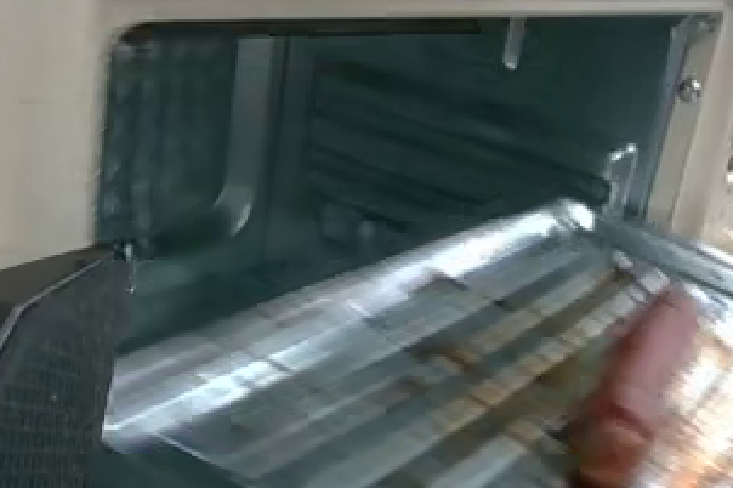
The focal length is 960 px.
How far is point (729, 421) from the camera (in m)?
0.240
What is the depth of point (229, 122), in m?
0.417
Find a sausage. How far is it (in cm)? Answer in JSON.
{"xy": [624, 413], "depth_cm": 22.2}
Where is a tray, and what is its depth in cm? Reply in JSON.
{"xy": [350, 445], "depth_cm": 19.8}
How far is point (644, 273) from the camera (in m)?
0.341
